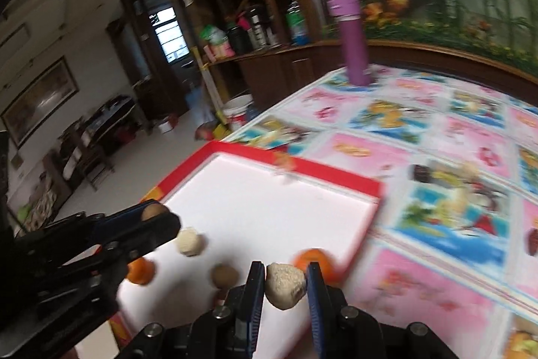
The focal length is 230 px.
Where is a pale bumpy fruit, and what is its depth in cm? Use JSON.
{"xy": [285, 285], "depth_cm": 11.2}
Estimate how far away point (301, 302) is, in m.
0.17
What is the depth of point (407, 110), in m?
0.34
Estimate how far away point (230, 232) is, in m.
0.24
